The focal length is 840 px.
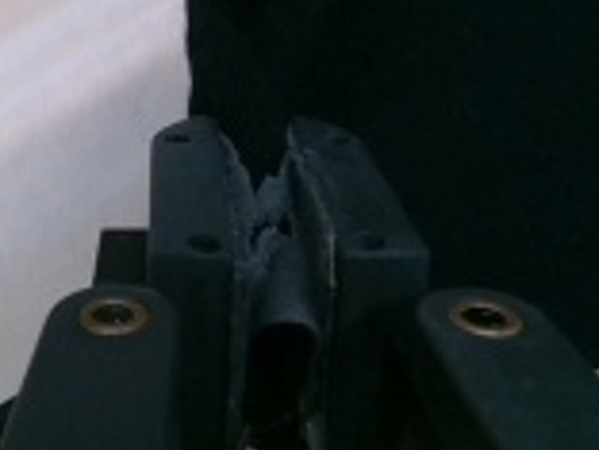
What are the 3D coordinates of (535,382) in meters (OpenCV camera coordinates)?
(0.018, 0.012, 0.068)

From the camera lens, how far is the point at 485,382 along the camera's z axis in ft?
0.221

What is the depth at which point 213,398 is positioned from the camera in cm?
8.2

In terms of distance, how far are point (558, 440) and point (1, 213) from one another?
4.95 inches

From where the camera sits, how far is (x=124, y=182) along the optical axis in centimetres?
17.0

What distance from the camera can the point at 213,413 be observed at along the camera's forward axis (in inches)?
3.23

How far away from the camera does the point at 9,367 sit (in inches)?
5.89

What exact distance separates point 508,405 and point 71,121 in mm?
129

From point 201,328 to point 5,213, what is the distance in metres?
0.095

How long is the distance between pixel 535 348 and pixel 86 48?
0.136 metres

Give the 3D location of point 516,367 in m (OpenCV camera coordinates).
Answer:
(0.017, 0.011, 0.069)

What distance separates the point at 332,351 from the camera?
8.1cm

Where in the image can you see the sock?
(593,105)

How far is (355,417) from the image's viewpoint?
83mm

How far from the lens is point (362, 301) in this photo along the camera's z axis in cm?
7.9
